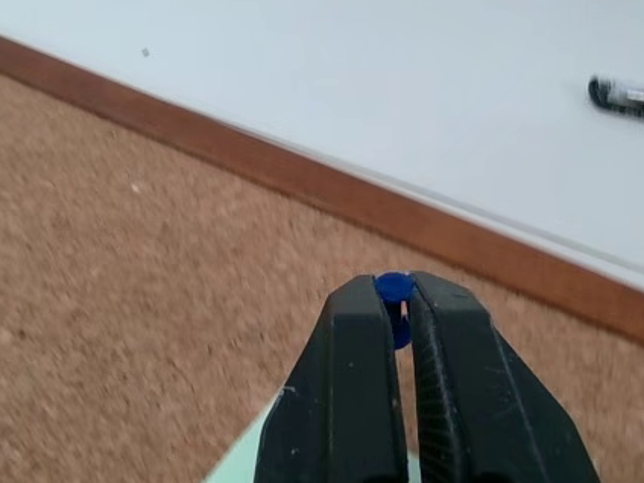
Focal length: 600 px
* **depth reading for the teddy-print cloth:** Not in this picture.
